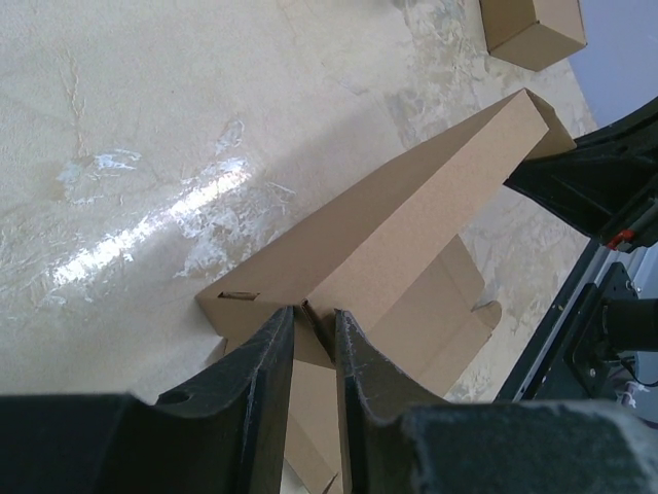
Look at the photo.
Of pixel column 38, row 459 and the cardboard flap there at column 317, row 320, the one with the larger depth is the cardboard flap there at column 317, row 320.
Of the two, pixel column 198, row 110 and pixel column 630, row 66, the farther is pixel column 630, row 66.
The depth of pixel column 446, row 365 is 13.9 inches.
